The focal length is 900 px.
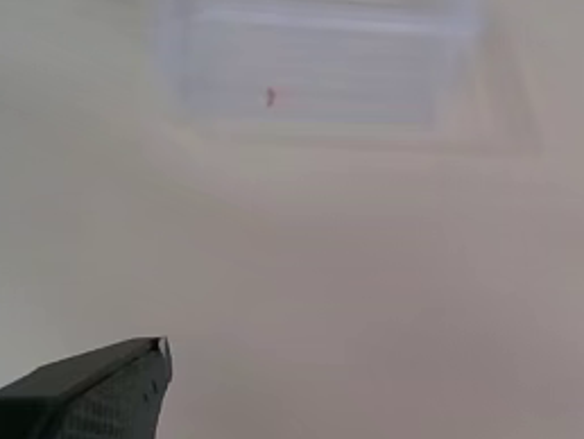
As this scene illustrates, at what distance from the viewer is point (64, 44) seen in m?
0.328

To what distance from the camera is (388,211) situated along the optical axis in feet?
0.894

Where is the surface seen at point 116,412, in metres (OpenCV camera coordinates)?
(-0.017, 0.019, 0.088)

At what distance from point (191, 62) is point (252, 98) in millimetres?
22

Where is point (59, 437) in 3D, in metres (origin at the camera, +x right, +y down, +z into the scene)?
(-0.019, 0.018, 0.075)

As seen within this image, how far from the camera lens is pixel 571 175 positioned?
0.289 metres

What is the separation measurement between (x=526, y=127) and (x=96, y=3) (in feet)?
0.542

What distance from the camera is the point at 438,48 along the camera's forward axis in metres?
0.278

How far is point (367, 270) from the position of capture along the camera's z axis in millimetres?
251

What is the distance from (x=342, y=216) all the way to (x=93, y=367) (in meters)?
0.187

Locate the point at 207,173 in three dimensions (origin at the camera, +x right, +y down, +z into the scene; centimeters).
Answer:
(-2.5, -1.4, 28.1)

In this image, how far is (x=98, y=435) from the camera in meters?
0.083

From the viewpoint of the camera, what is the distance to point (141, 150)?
0.940 ft

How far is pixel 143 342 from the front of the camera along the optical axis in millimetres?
98

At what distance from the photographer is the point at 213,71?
11.21 inches
